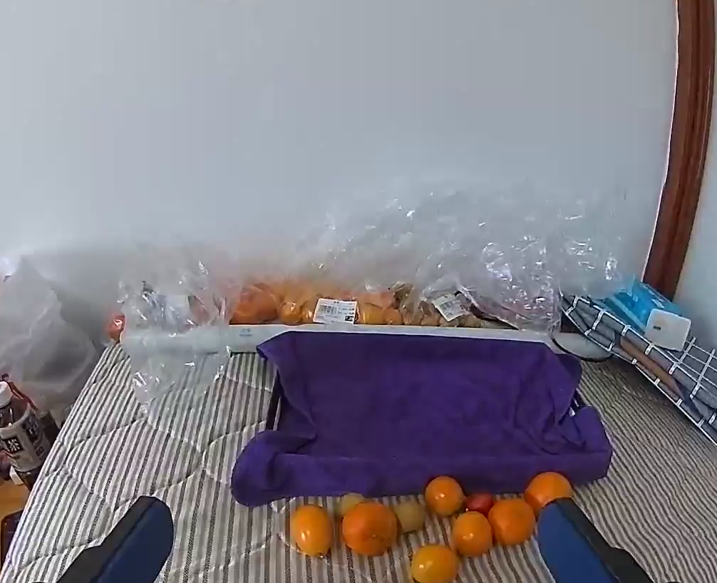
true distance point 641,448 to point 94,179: 32.3 inches
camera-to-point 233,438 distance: 15.7 inches
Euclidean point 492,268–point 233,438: 16.6 inches
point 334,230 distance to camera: 24.9 inches
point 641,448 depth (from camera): 15.7 inches
